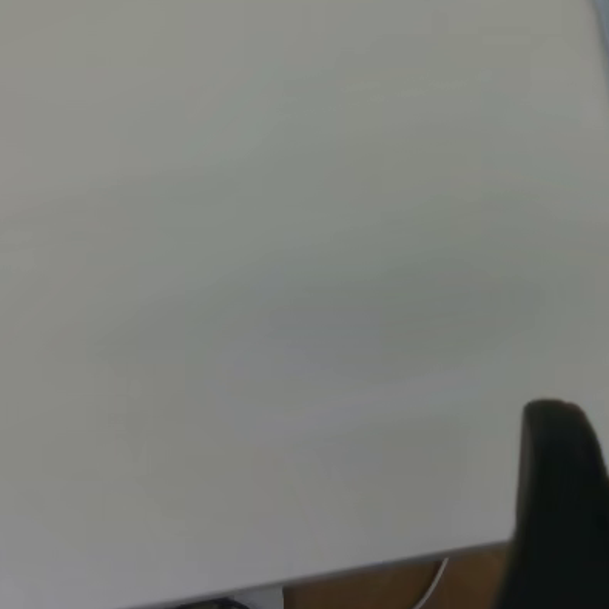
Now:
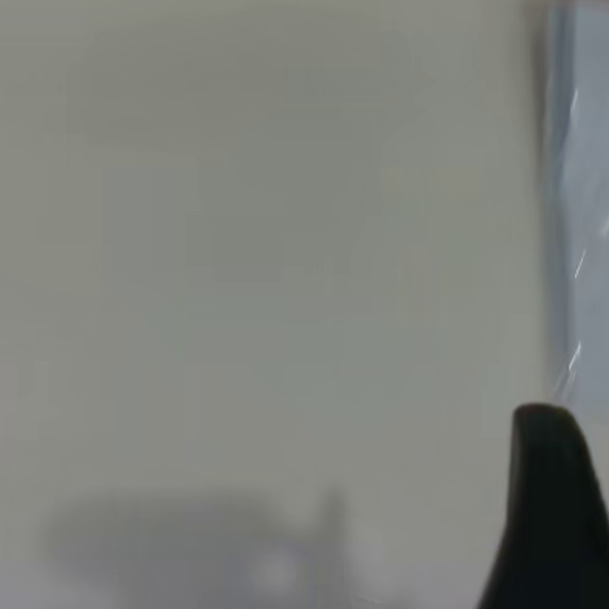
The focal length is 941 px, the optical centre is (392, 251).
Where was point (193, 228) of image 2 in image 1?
[281, 56]
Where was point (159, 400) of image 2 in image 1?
[270, 184]
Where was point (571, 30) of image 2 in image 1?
out of view
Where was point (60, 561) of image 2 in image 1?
[204, 311]
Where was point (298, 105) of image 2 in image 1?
out of view
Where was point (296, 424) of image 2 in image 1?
[389, 188]
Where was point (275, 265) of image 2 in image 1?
[353, 73]
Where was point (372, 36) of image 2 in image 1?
out of view
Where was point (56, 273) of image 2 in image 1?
[175, 103]
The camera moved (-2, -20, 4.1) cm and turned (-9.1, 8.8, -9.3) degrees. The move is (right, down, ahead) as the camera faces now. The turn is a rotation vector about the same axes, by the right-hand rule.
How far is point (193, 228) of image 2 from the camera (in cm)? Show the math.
Same point in image 1: (281, 56)
Lens distortion: small
Without the rotation = (281, 56) rotated by (9.1, -8.8, 9.3) degrees = (170, -144)
Parallax in y = -144 - 228 = -372 px
Pixels from centre = -144 - 251 = -395 px
Depth = (focal length * move down - pixels from centre * move ahead) / parallax = (941 * (-20) - (-395) * 4.1) / (-372) = (-18820 - (-1619.5)) / (-372) = -17200.5 / (-372) = 46.2 cm
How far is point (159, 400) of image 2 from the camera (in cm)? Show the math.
Same point in image 1: (270, 184)
Lens distortion: small
Without the rotation = (270, 184) rotated by (9.1, -8.8, 9.3) degrees = (140, -6)
Parallax in y = -6 - 400 = -406 px
Pixels from centre = -6 - 251 = -257 px
Depth = (focal length * move down - pixels from centre * move ahead) / parallax = (941 * (-20) - (-257) * 4.1) / (-406) = (-18820 - (-1053.7)) / (-406) = -17766.3 / (-406) = 43.8 cm
